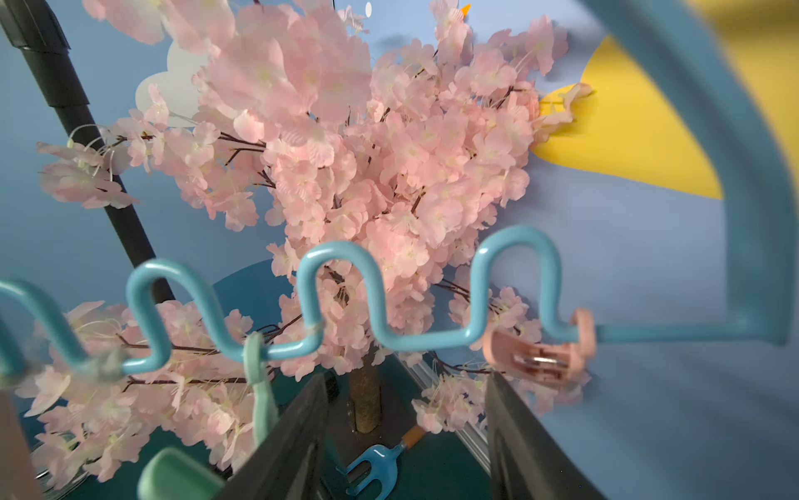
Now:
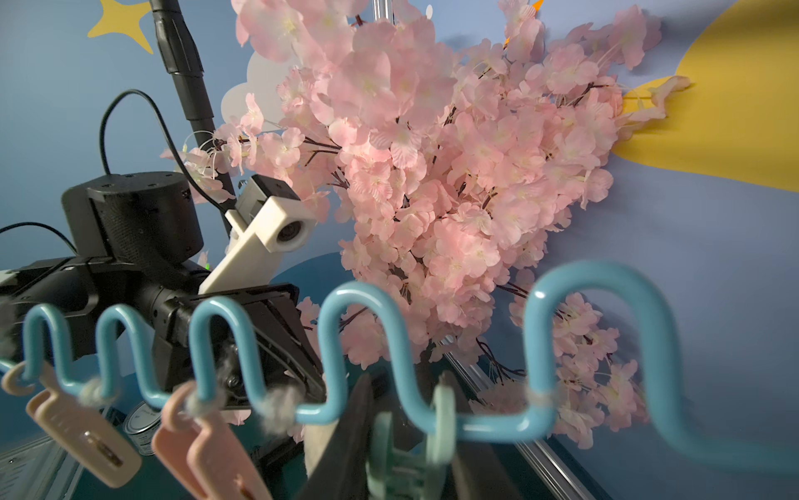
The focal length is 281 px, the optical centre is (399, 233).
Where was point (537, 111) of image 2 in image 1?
[463, 112]
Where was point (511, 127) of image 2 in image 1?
[436, 127]
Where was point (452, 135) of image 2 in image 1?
[383, 134]
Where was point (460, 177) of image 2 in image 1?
[393, 176]
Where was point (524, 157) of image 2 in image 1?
[450, 156]
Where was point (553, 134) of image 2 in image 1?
[474, 134]
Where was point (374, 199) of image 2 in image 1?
[302, 200]
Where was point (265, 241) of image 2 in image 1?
moved
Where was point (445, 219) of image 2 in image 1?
[378, 220]
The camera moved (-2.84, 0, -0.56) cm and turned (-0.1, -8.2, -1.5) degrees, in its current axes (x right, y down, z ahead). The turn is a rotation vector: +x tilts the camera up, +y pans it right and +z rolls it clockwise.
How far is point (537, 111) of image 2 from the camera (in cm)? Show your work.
In image 1: (463, 112)
Lens distortion: small, but non-square pixels can throw off triangulation
Depth ≈ 25.8 cm
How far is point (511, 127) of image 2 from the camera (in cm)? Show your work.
In image 1: (436, 127)
Lens distortion: small, but non-square pixels can throw off triangulation
Depth ≈ 25.3 cm
